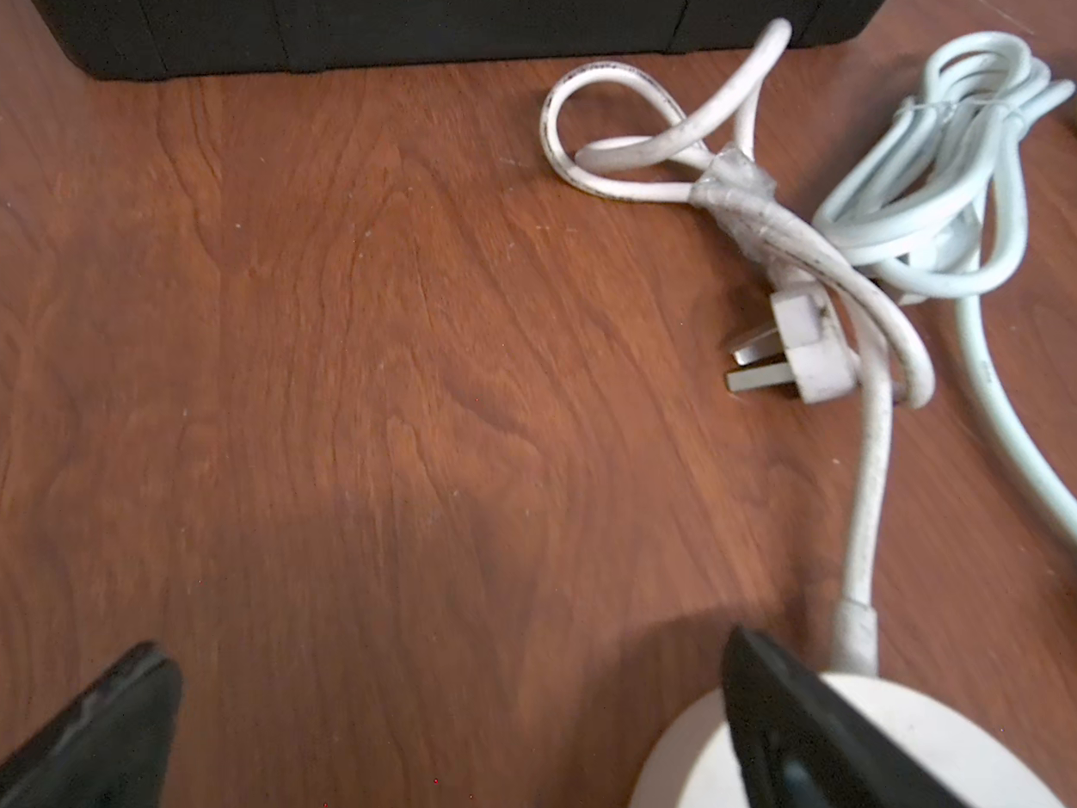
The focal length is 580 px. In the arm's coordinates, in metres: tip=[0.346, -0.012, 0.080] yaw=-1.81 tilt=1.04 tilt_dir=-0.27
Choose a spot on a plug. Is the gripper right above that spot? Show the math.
Plug: at (804, 335)
Spot straight below the gripper: (449, 677)
Error right in the picture ≈ 0.109 m
Error up in the picture ≈ 0.084 m
Picture right, in the arm's axes = (cos(yaw), sin(yaw)) = (cos(-1.81), sin(-1.81)) = (-0.237, -0.972)
Picture up, in the arm's axes = (-sin(yaw), cos(yaw)) = (0.972, -0.237)
Move = error right × picture right + error up × picture up = 0.109 × (-0.237, -0.972) + 0.084 × (0.972, -0.237) = (0.056, -0.126) m
Goal = tip + move = (0.346, -0.012) + (0.056, -0.126) = (0.402, -0.138) m
Distance to move = √(0.056² + (-0.126)²) = 0.138 m
Lined up (within 0.02 m)? 0.138 ≥ 0.02, so no
